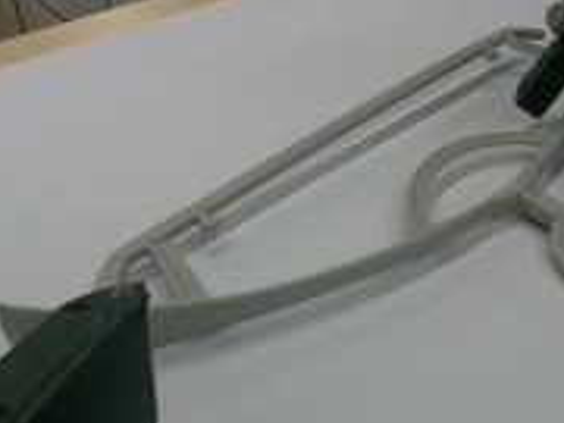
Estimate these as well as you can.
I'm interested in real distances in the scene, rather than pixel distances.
The spot at pixel (349, 117) lies at a distance from the spot at pixel (499, 136) of about 8 centimeters.
The spot at pixel (108, 274) lies at a distance from the spot at pixel (89, 89) of about 19 centimeters.
The spot at pixel (267, 358) lies at a distance from the spot at pixel (330, 283) of about 4 centimeters.
When the spot at pixel (499, 136) and the spot at pixel (89, 89) are compared by camera distance, the farther is the spot at pixel (89, 89).
The z-distance from the camera to the spot at pixel (330, 283) is 27 centimeters.
The depth of the spot at pixel (349, 117) is 37 centimeters.
